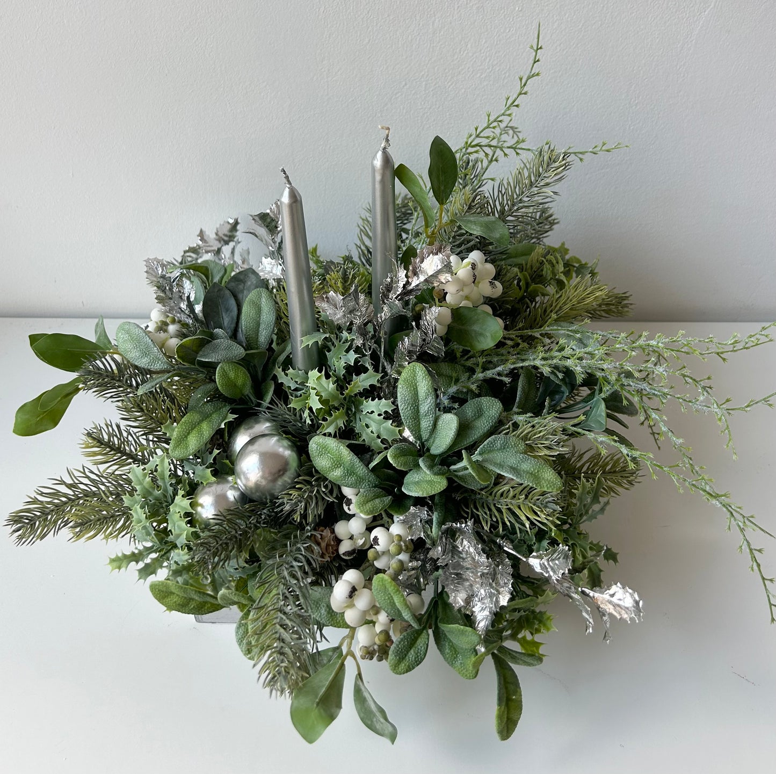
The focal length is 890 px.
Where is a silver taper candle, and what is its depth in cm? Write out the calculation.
Position in the image: (297, 277)
Edges: (282, 167), (306, 370)
Apparent size = √((306 − 282)² + (370 − 167)²) = 204 px
Actual size ≈ 16.7 cm
Distance = focal length × actual size / apparent size = 890 × 16.7 / 204 = 72.9 cm
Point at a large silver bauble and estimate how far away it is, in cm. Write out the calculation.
Position in the image: (266, 467)
Edges: (242, 490), (290, 442)
Apparent size = √((290 − 242)² + (490 − 442)²) = 68 px
Actual size ≈ 5.6 cm
Distance = focal length × actual size / apparent size = 890 × 5.6 / 68 = 73.3 cm
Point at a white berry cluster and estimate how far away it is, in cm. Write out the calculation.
Position in the image: (369, 614)
Edges: (339, 579), (392, 643)
Apparent size = √((392 − 339)² + (643 − 579)²) = 83 px
Actual size ≈ 6.8 cm
Distance = focal length × actual size / apparent size = 890 × 6.8 / 83 = 72.9 cm
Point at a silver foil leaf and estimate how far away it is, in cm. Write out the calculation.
Position in the image: (601, 598)
Edges: (531, 554), (638, 621)
Apparent size = √((638 − 531)² + (621 − 554)²) = 126 px
Actual size ≈ 10.0 cm
Distance = focal length × actual size / apparent size = 890 × 10.0 / 126 = 70.6 cm
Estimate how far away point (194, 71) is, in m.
0.94
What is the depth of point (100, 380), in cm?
77.8
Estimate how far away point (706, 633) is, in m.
0.85
